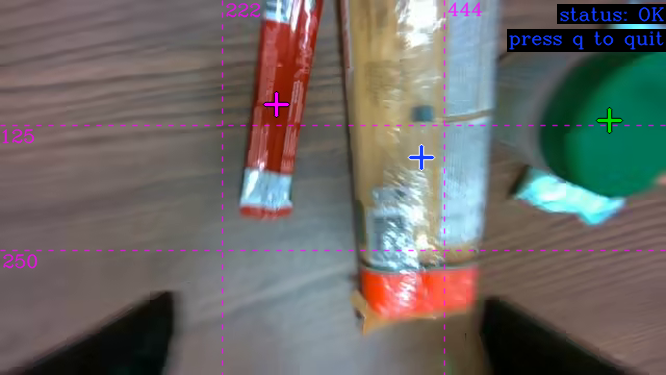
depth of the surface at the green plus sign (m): 0.14
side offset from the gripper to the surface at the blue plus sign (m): right 0.05
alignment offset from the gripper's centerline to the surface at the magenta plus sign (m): left 0.03, up 0.03
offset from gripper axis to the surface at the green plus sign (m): right 0.12, up 0.04
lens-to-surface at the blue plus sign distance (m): 0.19
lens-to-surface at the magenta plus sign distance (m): 0.19
